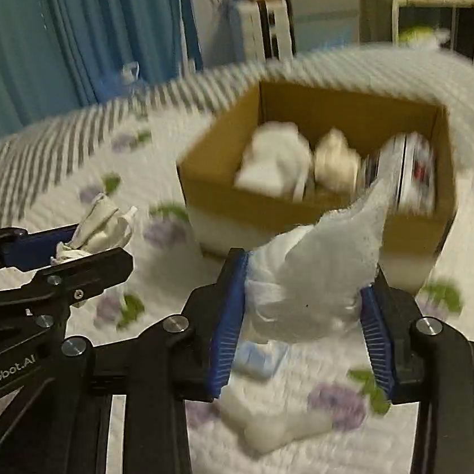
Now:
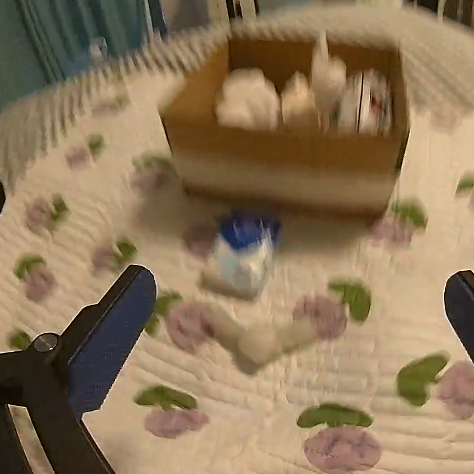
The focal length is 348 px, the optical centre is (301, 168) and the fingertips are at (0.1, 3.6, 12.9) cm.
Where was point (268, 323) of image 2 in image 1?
[279, 409]
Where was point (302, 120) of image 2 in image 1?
[336, 183]
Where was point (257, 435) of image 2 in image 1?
out of view
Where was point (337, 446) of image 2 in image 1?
out of view
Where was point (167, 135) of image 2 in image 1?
[183, 191]
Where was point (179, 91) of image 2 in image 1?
[201, 140]
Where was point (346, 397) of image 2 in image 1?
out of view
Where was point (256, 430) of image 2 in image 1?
out of view
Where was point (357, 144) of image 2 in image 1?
[396, 221]
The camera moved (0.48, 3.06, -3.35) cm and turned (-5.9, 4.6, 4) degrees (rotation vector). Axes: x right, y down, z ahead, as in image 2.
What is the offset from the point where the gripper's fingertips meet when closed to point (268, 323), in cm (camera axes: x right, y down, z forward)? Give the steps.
Match in image 1: (279, 409)
Lens distortion: too large to triangulate
Depth ≈ 26.3 cm
Right of the camera ≈ -2.7 cm
Down from the camera ≈ 12.6 cm
From the fingertips = (right, down, depth) - fingertips = (-2.7, 12.6, 26.3) - (0.1, 3.6, 12.9) = (-2.8, 9.0, 13.4) cm
Would closing now pinch that exact spot? no
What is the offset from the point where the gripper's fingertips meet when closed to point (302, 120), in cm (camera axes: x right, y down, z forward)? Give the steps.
Match in image 1: (336, 183)
Lens distortion: small
With the camera's turn undone = (336, 183) rotated by (5.9, -4.6, -4) degrees = (308, 146)
Disparity in y = 146 - 120 = 26 px
Pixels from centre = 146 - 168 = -22 px
Depth = (focal length * move down - pixels from centre * move ahead) / disparity = (348 * 3.06 - (-22) * (-3.35)) / 26 = (1064.88 - 73.7) / 26 = 991.18 / 26 = 38.1 cm
Right of the camera = (x - centre x) * depth / focal length = (302 - 301) * 38.1 / 348 = 0.1 cm
Down from the camera = (y - centre y) * depth / focal length = (120 - 168) * 38.1 / 348 = -5.3 cm
From the fingertips = (right, down, depth) - fingertips = (0.1, -5.3, 38.1) - (0.1, 3.6, 12.9) = (0.0, -8.9, 25.2) cm
Would closing now pinch that exact spot? no
